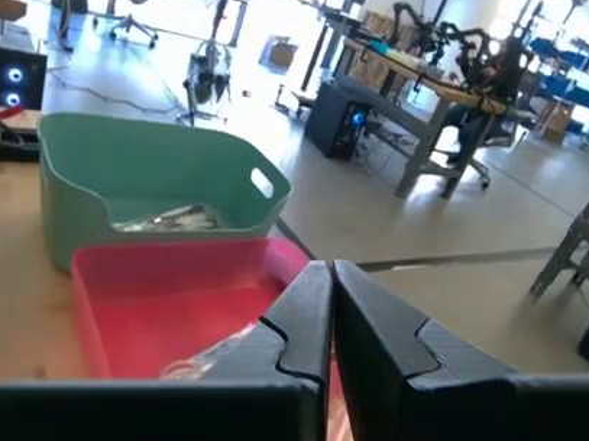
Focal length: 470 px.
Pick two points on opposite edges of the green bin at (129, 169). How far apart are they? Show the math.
Physical span ≈ 27.7 cm
Opposite edges: (42, 192), (287, 180)
Span in pixels = √((287 - 42)² + (192 - 180)²) = 245 px
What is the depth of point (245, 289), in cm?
56.1
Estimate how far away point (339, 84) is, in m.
3.649
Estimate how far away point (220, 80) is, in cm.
361.4
